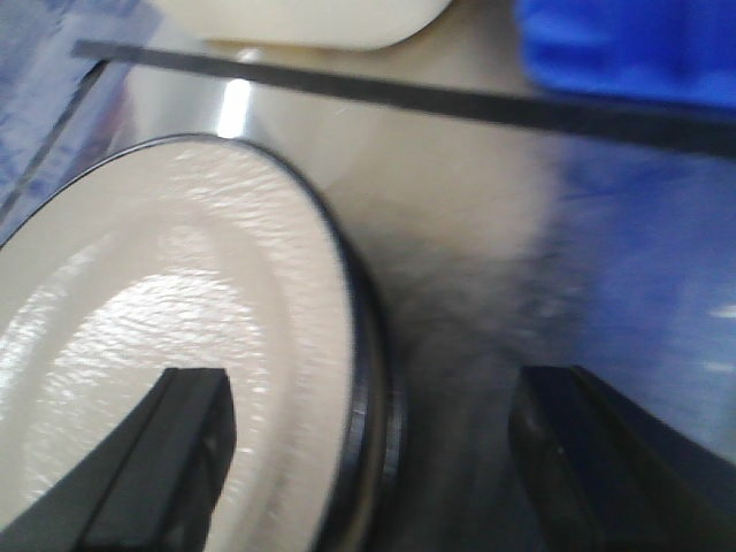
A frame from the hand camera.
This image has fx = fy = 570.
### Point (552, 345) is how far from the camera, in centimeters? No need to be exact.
22 centimeters.

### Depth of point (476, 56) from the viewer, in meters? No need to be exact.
Estimated at 0.28 meters.

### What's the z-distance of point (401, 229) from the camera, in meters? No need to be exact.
Depth: 0.27 meters.

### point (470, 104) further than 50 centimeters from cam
No.

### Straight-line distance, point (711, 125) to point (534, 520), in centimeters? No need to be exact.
About 17 centimeters, straight-line.

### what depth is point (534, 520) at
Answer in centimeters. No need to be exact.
20 centimeters, roughly.

